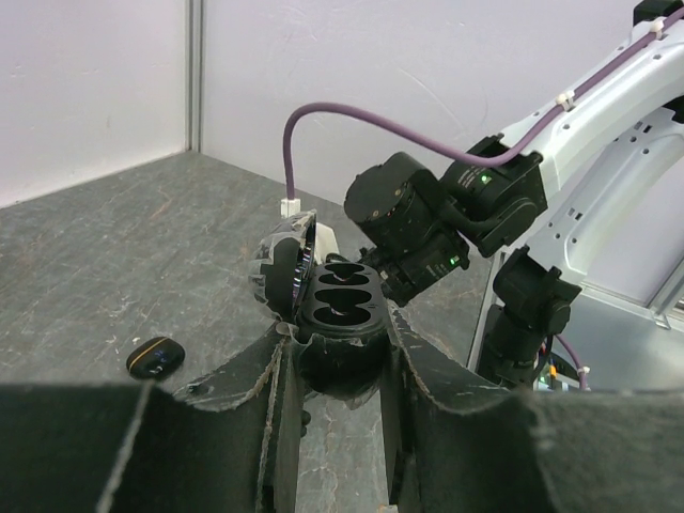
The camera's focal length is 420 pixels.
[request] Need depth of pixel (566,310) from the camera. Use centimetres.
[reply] 46.8
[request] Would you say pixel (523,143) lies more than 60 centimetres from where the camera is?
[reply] Nope.
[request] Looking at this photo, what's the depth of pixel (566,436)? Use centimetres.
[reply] 3.1
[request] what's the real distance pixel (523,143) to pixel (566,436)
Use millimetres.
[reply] 359
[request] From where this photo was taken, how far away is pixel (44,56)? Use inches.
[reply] 24.8
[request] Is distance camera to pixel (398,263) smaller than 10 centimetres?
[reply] Nope.
